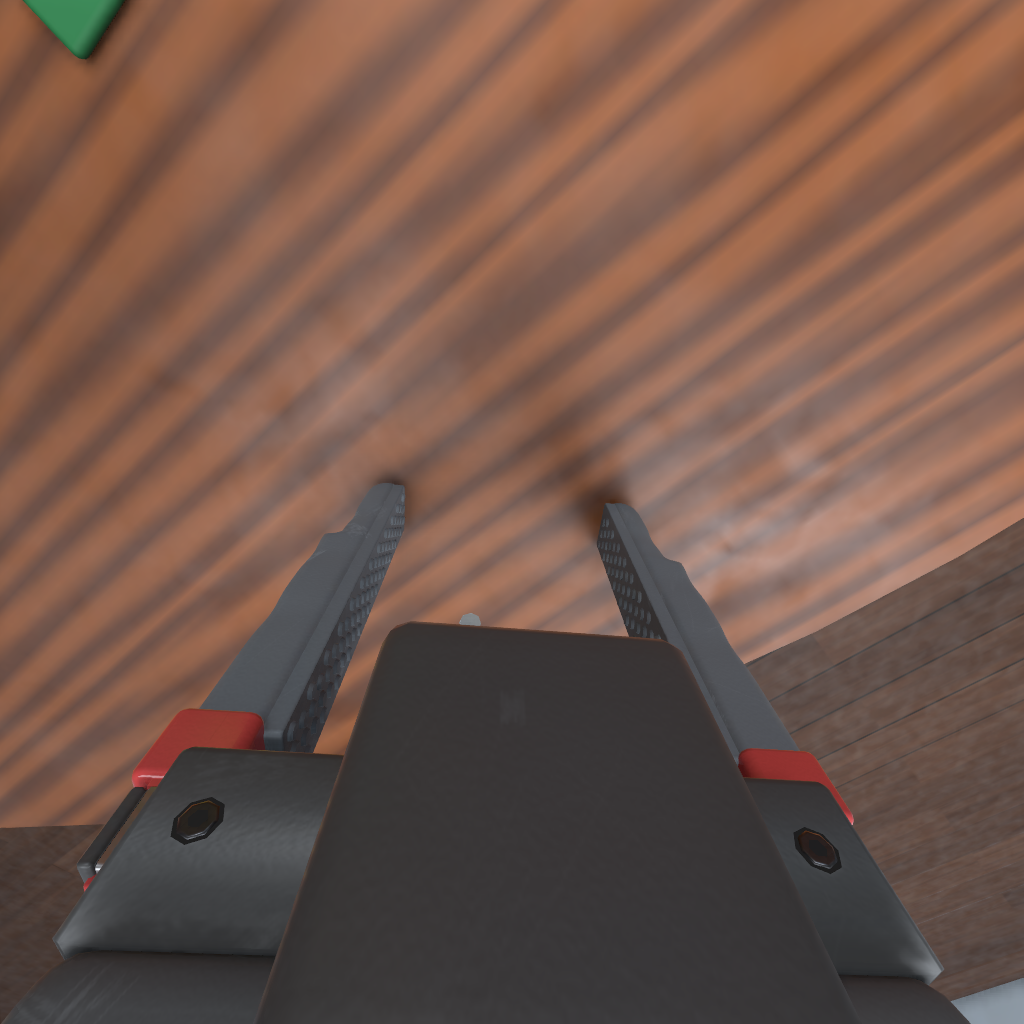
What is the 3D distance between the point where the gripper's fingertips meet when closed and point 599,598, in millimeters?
50

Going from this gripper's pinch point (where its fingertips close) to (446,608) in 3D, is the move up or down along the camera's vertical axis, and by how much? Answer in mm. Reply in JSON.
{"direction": "down", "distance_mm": 36}

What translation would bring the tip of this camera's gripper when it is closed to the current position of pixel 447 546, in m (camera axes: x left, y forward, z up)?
(0.020, 0.006, -0.011)

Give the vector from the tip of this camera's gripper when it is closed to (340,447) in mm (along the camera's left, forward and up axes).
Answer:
(53, -10, 22)

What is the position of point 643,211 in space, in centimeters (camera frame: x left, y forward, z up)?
(-3.6, 13.2, 8.2)

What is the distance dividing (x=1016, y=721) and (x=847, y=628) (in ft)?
2.011

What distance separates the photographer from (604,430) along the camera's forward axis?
0.515ft

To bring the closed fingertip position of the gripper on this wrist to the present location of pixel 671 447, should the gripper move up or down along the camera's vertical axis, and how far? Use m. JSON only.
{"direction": "up", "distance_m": 0.022}

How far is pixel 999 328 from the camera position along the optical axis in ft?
0.475

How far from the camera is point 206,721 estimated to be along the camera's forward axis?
7.0cm

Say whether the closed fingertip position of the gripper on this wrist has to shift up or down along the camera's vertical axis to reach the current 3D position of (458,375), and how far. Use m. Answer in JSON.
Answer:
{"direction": "up", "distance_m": 0.043}

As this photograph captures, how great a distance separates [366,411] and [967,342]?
0.185 meters

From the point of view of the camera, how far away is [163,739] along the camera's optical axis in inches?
2.62

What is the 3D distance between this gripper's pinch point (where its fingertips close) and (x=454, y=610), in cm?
4.5

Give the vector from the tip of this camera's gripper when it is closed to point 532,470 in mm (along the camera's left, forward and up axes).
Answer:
(-10, -6, 15)

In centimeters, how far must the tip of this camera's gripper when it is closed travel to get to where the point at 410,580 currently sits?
4.4

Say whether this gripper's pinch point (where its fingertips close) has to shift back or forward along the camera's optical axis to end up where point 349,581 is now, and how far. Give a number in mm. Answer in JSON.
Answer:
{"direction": "back", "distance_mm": 59}

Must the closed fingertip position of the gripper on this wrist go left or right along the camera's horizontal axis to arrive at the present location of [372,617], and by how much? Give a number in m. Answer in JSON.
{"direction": "left", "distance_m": 0.051}

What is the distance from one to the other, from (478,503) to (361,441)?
0.143ft

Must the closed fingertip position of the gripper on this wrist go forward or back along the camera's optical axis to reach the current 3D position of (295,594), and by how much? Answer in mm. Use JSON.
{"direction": "back", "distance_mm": 66}
